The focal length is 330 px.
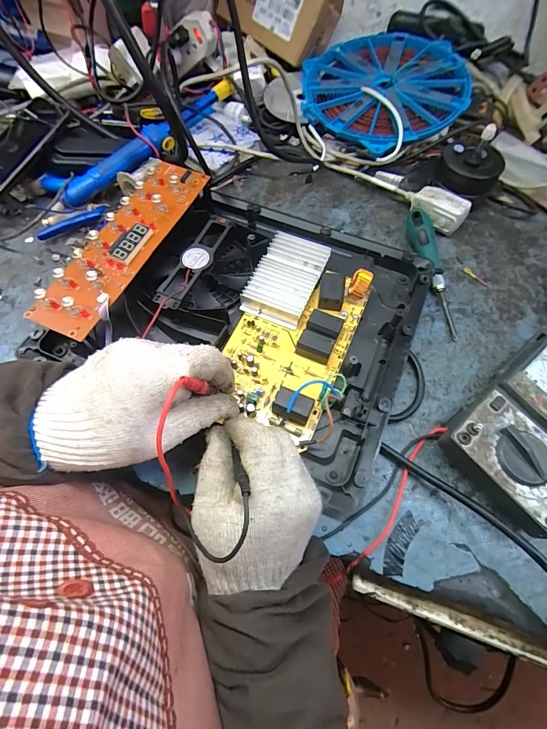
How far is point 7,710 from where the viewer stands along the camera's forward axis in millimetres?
118

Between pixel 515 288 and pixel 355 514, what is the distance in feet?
1.140

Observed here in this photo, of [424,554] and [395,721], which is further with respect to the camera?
[395,721]

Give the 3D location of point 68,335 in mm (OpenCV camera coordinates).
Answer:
(-194, -28, 318)

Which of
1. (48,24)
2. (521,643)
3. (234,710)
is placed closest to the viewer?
(234,710)

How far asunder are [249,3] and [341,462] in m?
0.693

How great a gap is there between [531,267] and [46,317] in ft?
1.878

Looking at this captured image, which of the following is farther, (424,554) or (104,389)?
(424,554)

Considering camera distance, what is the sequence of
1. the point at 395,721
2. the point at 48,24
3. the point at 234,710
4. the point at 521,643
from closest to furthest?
the point at 234,710 < the point at 521,643 < the point at 48,24 < the point at 395,721

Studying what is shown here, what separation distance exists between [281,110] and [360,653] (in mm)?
1332

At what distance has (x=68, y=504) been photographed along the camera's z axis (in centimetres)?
23.6

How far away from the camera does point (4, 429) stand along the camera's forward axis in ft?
0.697

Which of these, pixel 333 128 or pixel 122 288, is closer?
pixel 122 288

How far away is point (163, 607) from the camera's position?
0.657 feet

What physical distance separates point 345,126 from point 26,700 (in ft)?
2.022

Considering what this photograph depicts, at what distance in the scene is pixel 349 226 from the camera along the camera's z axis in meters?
0.471

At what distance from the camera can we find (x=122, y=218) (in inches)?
15.03

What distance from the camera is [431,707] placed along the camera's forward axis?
2.824 ft

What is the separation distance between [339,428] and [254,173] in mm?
414

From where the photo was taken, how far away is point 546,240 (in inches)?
17.94

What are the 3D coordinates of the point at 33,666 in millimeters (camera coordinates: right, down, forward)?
(-92, 116, 129)

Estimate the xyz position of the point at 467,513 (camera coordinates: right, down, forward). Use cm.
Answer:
(18.0, 13.8, 31.1)

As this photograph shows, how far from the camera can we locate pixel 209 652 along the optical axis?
230 millimetres
